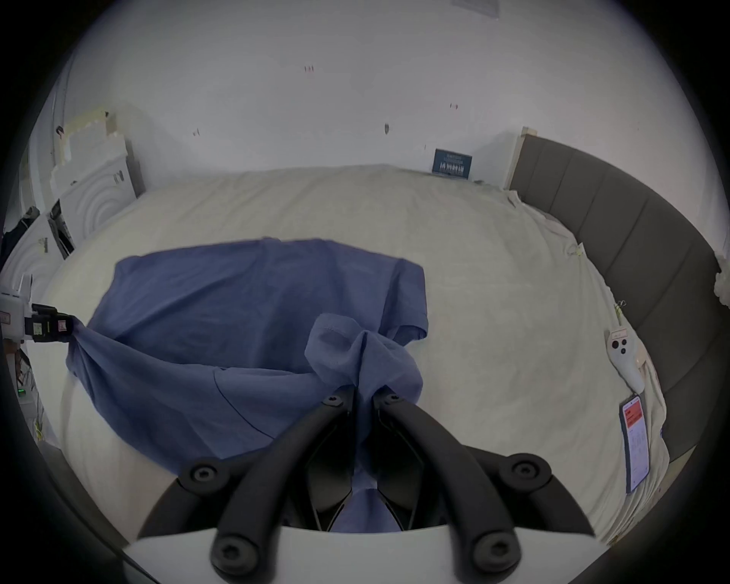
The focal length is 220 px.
The actual distance between the point at (293,305) and the point at (530,319) is close to 0.322 m.
The actual distance between the point at (211,186) and the point at (253,164) is close to 0.297 m.
The actual distance between the point at (484,463) and the point at (228,240) is close to 0.464 m.
The distance from the camera to the point at (253,164) minus the distance to the point at (228,240) comes out to 0.491 m.
